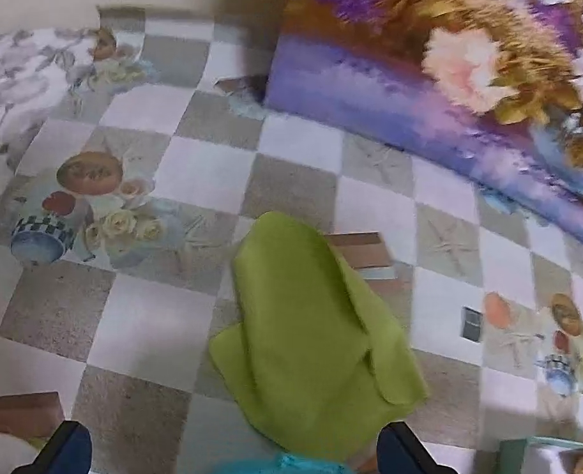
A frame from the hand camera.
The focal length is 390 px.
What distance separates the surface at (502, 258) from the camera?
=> Approximately 12.3 inches.
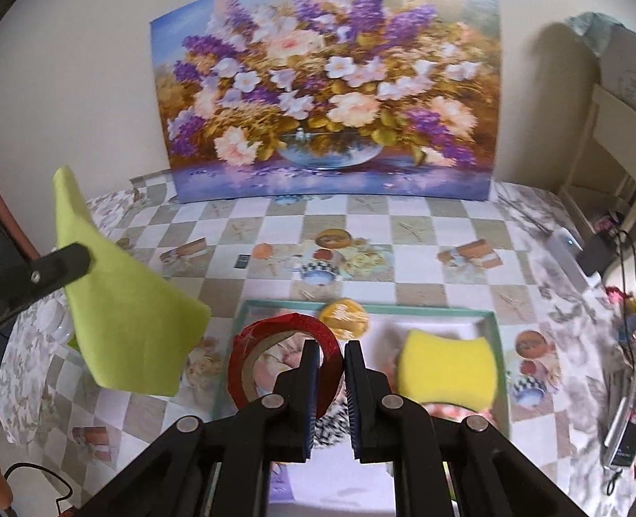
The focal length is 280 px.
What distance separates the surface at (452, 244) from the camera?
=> Approximately 14.3 inches.
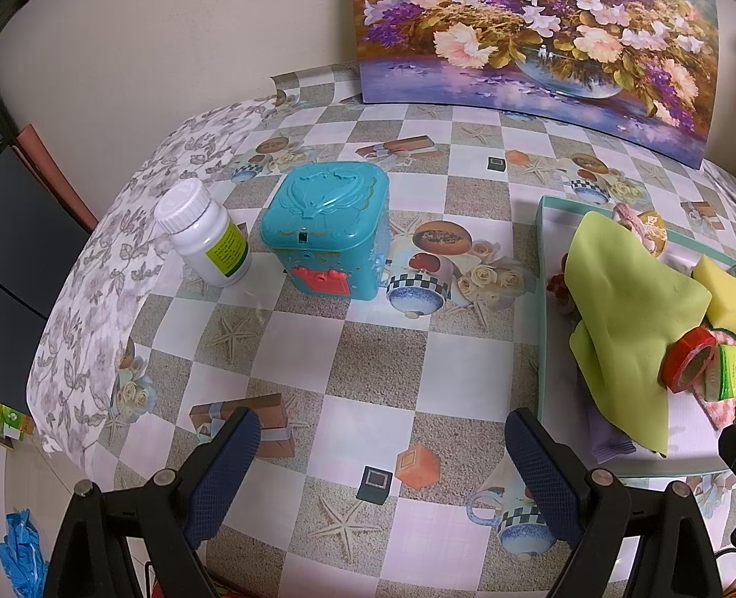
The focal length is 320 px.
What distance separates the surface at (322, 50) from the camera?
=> Approximately 17.9 inches.
